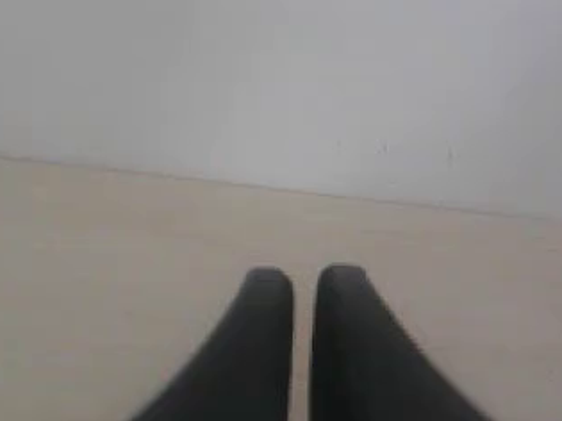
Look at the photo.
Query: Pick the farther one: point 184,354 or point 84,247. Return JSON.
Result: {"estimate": "point 84,247"}
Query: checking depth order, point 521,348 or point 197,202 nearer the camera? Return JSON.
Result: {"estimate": "point 521,348"}
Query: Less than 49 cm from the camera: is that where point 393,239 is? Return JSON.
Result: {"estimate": false}
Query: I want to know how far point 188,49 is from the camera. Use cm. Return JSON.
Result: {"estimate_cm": 67.9}
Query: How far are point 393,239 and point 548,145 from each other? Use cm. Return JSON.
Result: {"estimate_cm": 16.0}
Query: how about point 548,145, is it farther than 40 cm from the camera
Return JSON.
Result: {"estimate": true}
